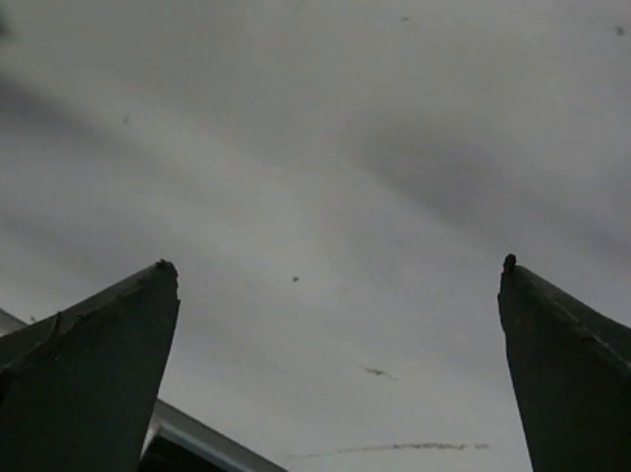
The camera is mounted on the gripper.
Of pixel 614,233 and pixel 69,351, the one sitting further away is pixel 614,233.
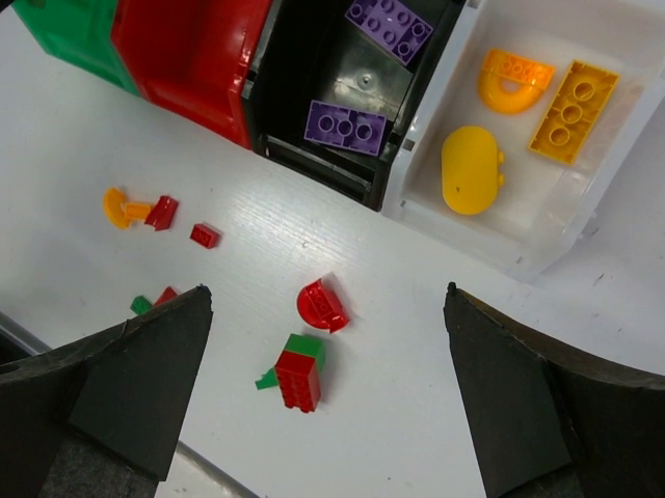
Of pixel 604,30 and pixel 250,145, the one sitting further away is pixel 250,145.
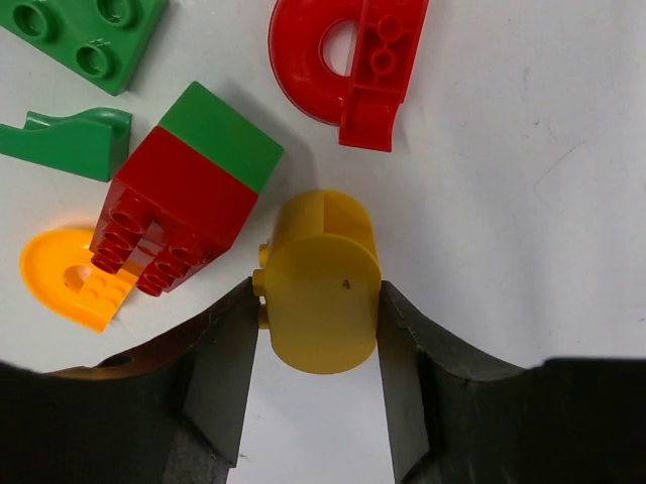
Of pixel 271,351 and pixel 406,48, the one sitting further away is pixel 271,351.
